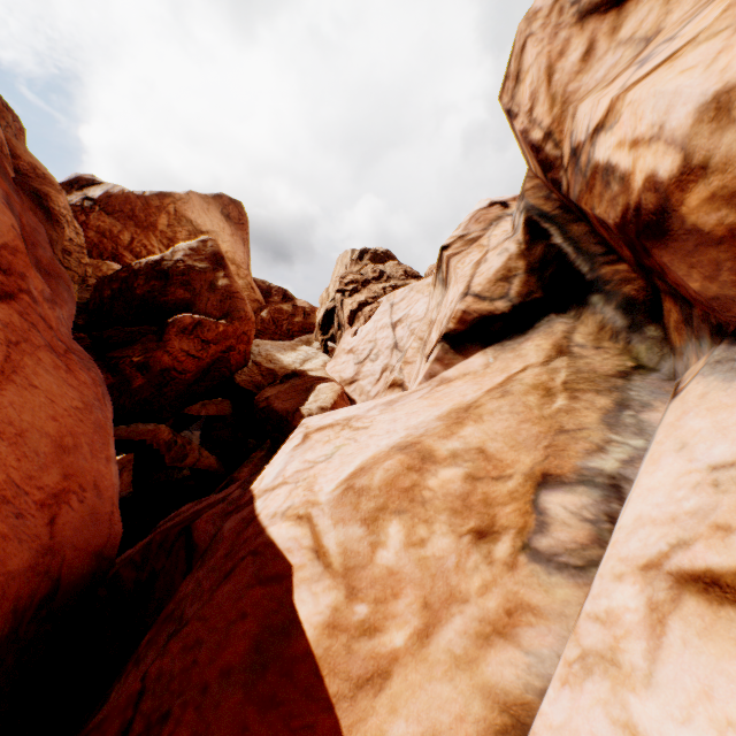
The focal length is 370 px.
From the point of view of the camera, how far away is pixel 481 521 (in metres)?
4.39

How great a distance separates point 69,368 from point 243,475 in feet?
51.8

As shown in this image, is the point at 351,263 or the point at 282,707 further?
the point at 351,263

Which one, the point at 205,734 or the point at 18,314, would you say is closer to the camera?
the point at 205,734

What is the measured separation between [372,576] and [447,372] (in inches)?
168

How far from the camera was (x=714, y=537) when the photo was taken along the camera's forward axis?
7.97 feet

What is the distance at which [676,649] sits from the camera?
7.30ft

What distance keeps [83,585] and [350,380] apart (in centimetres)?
1971

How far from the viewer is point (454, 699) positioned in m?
3.25

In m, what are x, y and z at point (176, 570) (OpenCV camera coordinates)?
(-3.36, 3.56, 6.45)

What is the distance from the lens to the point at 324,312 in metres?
34.7

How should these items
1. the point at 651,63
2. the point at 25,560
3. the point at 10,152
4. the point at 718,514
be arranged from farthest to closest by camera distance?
the point at 10,152 > the point at 25,560 > the point at 651,63 > the point at 718,514

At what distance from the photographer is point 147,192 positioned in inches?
1383

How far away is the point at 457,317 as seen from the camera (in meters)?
7.48

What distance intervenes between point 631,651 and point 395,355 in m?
21.8

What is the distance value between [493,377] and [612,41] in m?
5.38

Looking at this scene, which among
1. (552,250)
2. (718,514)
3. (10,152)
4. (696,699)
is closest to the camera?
(696,699)

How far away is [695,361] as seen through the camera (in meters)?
4.49

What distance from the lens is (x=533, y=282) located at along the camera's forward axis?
24.7 ft

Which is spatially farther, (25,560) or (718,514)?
(25,560)

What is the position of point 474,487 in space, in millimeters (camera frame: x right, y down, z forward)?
(1371, 1534, 4742)

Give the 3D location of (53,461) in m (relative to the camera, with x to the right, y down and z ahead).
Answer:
(-6.03, 1.80, 7.06)

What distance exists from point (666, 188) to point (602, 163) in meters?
1.43
